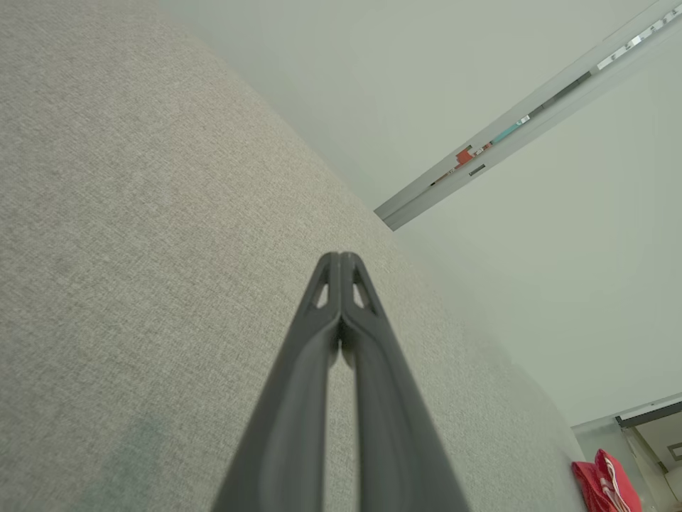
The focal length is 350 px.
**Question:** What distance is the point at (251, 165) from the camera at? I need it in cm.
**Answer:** 29.8 centimeters

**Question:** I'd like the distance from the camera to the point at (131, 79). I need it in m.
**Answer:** 0.248 meters

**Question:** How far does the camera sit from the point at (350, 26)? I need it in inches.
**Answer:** 23.8 inches

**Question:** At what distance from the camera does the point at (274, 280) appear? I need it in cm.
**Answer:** 24.2 centimeters

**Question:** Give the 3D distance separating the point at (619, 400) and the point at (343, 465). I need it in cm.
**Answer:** 123.7 centimeters

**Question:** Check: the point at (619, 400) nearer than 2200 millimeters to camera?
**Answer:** yes

